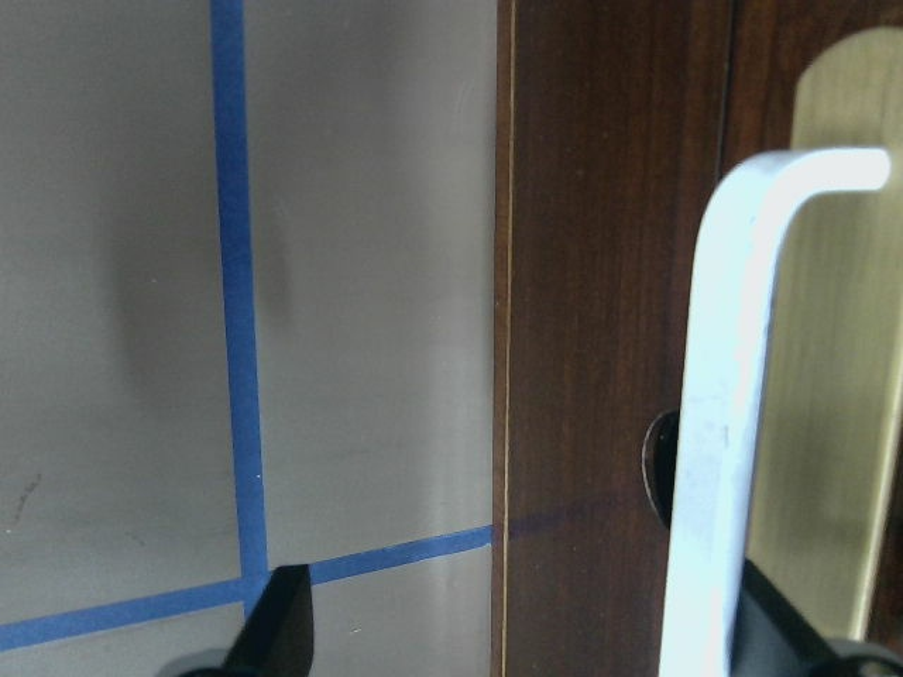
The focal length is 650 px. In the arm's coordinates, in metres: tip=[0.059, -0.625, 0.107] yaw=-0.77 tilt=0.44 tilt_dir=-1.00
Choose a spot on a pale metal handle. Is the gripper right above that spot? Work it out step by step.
Pale metal handle: pixel (721, 423)
Where the gripper would land: (368, 433)
Gap right in the picture ≈ 0.021 m
Gap up in the picture ≈ 0.049 m
Picture right, in the arm's axes = (cos(yaw), sin(yaw)) = (cos(-0.77), sin(-0.77)) = (0.718, -0.696)
Picture up, in the arm's axes = (-sin(yaw), cos(yaw)) = (0.696, 0.718)
Move = gap right * picture right + gap up * picture up = 0.021 * (0.718, -0.696) + 0.049 * (0.696, 0.718) = (0.049, 0.021) m
New position = tip + move = (0.059, -0.625) + (0.049, 0.021) = (0.108, -0.604) m
Distance to move = sqrt(0.049^2 + 0.021^2) = 0.053 m
Lined up (within 0.02 m)? 0.053 >= 0.02, so no
